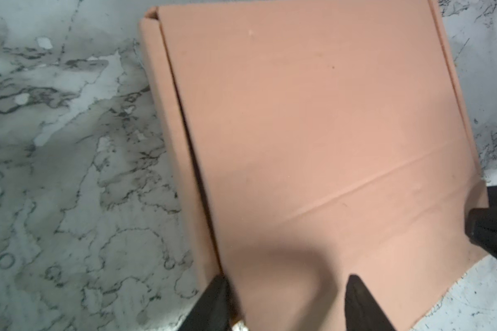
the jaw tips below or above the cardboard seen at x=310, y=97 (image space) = below
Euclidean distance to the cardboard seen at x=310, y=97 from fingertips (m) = 0.064
